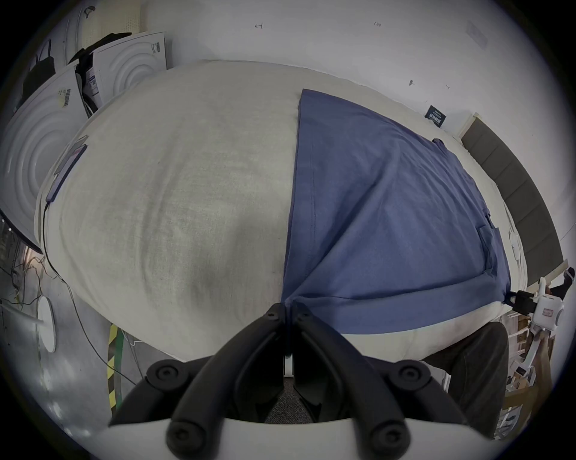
<question>Which object has the greater depth, the spot at pixel 391,109 or the spot at pixel 301,242?
A) the spot at pixel 391,109
B) the spot at pixel 301,242</question>
<answer>A) the spot at pixel 391,109</answer>
<question>Taking depth into account, what's the distance between the spot at pixel 293,242 and the spot at pixel 343,240?
A) 51 millimetres
B) 110 millimetres
C) 23 millimetres
D) 11 millimetres</question>
<answer>A) 51 millimetres</answer>
<question>Roughly how far is the spot at pixel 301,242 from the spot at pixel 391,109 in the actual scene?
A) 668 millimetres
B) 261 millimetres
C) 418 millimetres
D) 1068 millimetres</question>
<answer>A) 668 millimetres</answer>
<question>how far away is the spot at pixel 401,138 from the camera in this shot
A) 474 millimetres
B) 293 millimetres
C) 113 millimetres
D) 182 millimetres</question>
<answer>B) 293 millimetres</answer>
<question>Estimate the camera's range to the spot at pixel 343,240.
A) 164 millimetres
B) 65 millimetres
C) 103 millimetres
D) 259 millimetres</question>
<answer>A) 164 millimetres</answer>
